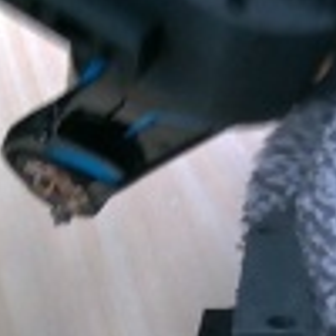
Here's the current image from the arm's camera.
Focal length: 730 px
distance from the surface at 72,38 to the surface at 112,237 is roughly 7.2 in
Going straight from the surface at 260,85 to the surface at 169,250 covers 6.8 in.
The nearer to the camera, of the surface at 146,260 and the surface at 260,85, is the surface at 260,85.
By my estimate, the surface at 8,280 is 11.1 in from the camera.
The surface at 169,250 has a depth from the camera of 10.3 in.
The extra depth of the surface at 112,237 over the surface at 72,38 is 7.0 in.
Along the camera's viewing axis, the surface at 102,330 is 9.8 in out.
